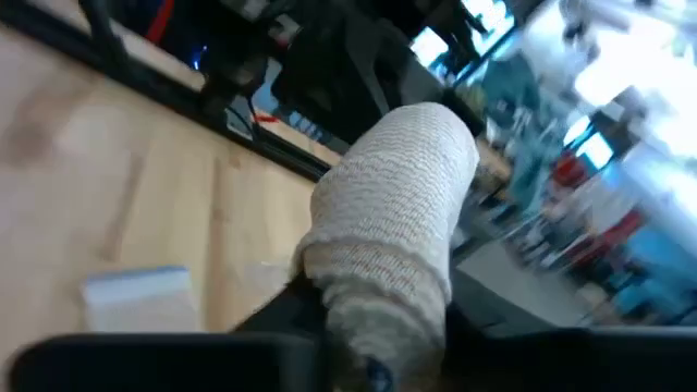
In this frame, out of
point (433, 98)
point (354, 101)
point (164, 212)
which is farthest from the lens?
point (164, 212)

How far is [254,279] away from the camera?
454 mm

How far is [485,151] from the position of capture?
144.5cm

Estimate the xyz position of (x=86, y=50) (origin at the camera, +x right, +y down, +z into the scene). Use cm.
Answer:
(-37.4, -20.5, 50.3)

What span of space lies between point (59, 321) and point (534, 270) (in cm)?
526.2

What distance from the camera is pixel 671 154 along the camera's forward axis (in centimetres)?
399.0

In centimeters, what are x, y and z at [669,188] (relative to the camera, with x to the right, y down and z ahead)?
(370.7, -4.4, 402.1)

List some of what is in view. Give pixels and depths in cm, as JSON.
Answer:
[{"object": "roll", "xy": [398, 201], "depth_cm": 8.3}]

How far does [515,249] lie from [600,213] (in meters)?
1.081

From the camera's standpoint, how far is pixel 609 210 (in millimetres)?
4292

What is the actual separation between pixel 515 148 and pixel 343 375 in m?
1.612

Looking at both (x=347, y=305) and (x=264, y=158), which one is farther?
(x=264, y=158)

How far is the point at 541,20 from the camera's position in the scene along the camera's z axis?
4.248 m

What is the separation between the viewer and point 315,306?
6.6cm

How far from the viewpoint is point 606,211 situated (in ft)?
14.118

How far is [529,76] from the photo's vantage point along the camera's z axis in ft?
5.174

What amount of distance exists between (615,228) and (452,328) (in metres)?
5.345

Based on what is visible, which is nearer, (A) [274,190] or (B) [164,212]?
(B) [164,212]
